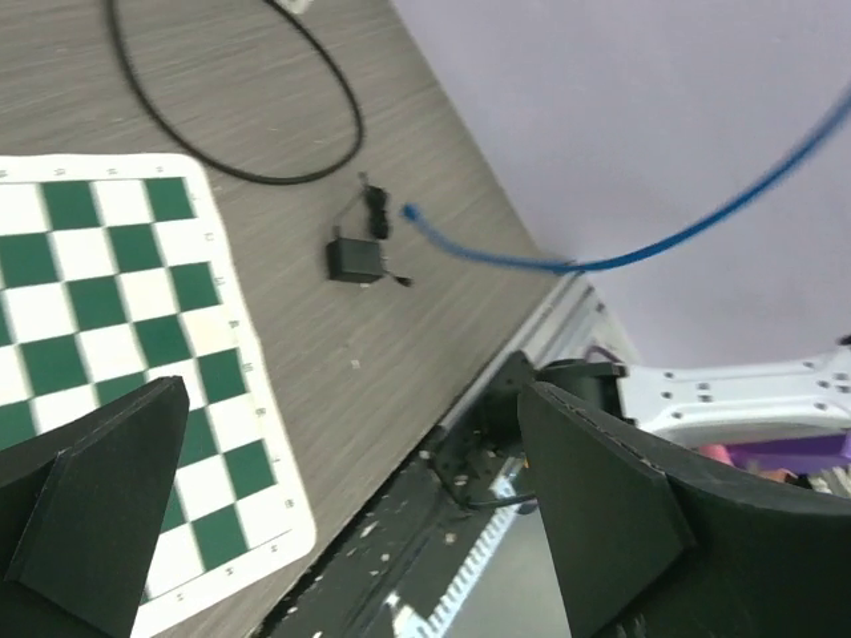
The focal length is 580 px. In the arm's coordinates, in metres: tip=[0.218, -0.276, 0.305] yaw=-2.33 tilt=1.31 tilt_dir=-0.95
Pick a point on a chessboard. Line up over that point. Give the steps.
Chessboard: at (19, 285)
Spot straight below the gripper: (94, 485)
Gap right in the image ≈ -0.068 m
Gap up in the image ≈ 0.123 m
Image right, in the arm's axes = (cos(yaw), sin(yaw)) = (cos(-2.33), sin(-2.33)) = (-0.688, -0.725)
Image up, in the arm's axes = (-sin(yaw), cos(yaw)) = (0.725, -0.688)
Move = gap right * image right + gap up * image up = -0.068 * (-0.688, -0.725) + 0.123 * (0.725, -0.688) = (0.136, -0.035) m
New position = tip + move = (0.218, -0.276) + (0.136, -0.035) = (0.354, -0.311) m
Length of the move = sqrt(0.136^2 + (-0.035)^2) = 0.140 m
Lined up already (within 0.02 m)? 0.140 >= 0.02, so no
